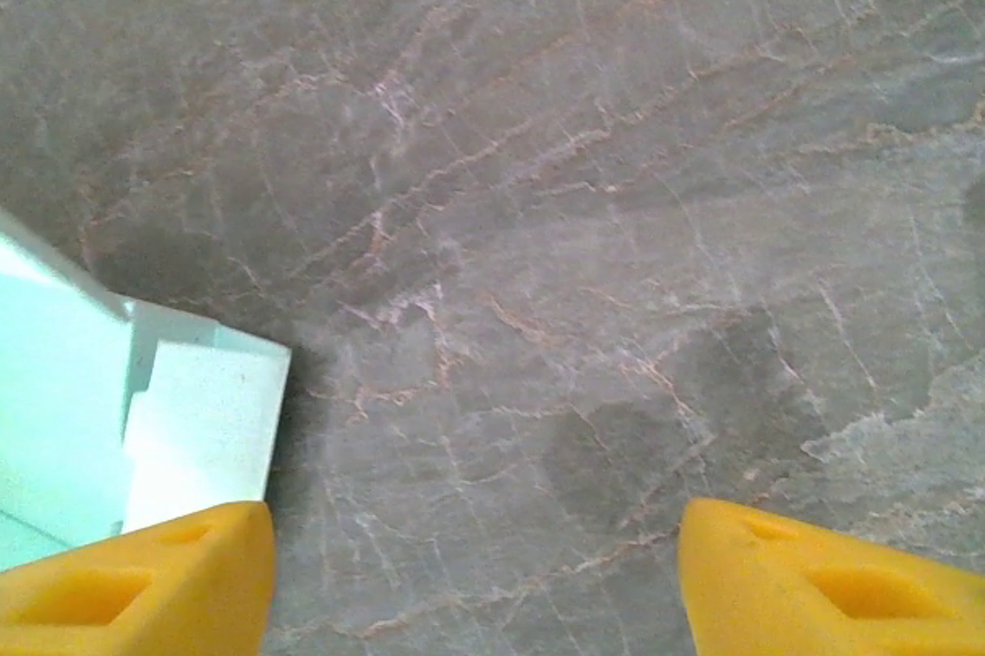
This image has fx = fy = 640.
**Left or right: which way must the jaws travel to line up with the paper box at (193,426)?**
left

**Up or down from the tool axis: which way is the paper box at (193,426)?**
down

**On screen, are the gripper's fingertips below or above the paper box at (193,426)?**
below

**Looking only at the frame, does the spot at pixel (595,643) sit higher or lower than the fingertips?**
lower

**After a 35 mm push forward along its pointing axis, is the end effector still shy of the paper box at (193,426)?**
yes

